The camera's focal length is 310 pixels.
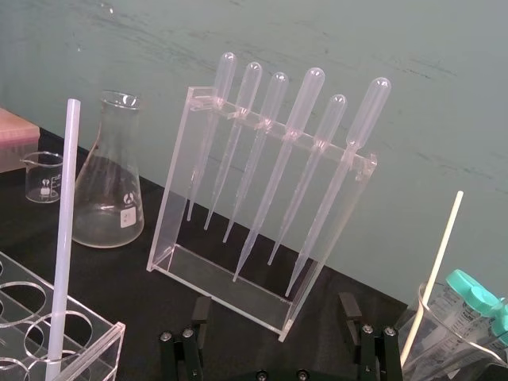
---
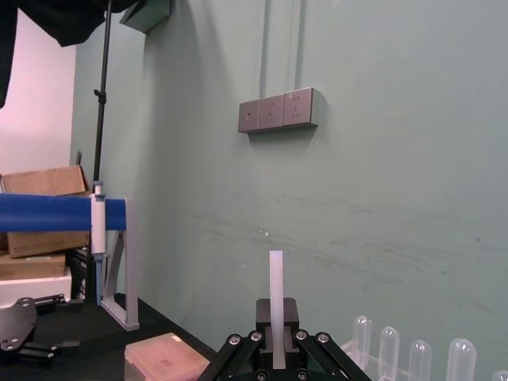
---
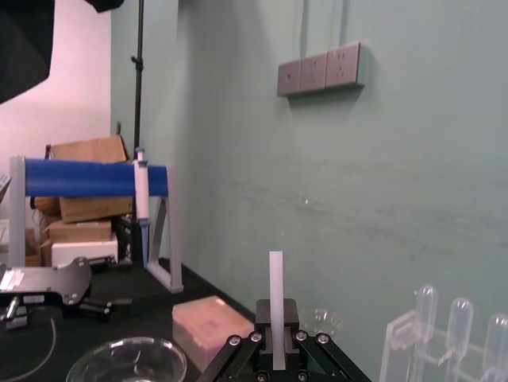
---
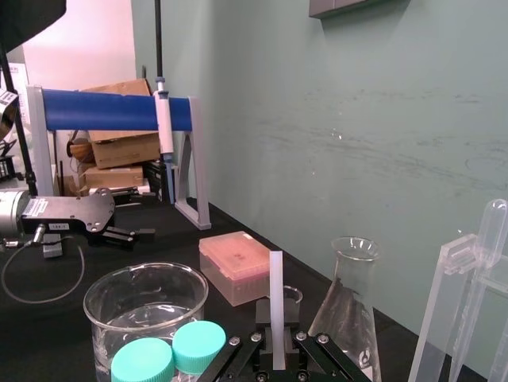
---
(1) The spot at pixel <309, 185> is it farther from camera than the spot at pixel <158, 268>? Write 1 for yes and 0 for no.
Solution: 1
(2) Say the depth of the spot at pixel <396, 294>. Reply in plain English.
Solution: The depth is 71.1 centimeters.
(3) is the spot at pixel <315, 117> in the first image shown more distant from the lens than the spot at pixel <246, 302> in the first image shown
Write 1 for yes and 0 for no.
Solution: 1
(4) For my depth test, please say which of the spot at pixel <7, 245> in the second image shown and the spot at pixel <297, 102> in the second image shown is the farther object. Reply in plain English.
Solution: The spot at pixel <7, 245> in the second image shown is the farther one.
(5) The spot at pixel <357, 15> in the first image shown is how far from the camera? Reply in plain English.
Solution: The spot at pixel <357, 15> in the first image shown sits about 54.8 centimeters away.
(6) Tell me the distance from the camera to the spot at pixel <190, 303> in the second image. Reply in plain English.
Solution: 114.4 centimeters from the camera.
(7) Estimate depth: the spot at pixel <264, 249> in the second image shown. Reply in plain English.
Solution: 88.8 centimeters or so.
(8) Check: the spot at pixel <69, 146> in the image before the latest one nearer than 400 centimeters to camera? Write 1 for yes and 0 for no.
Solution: 1
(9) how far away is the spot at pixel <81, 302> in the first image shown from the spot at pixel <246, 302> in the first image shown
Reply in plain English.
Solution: Looks like 15.3 centimeters.
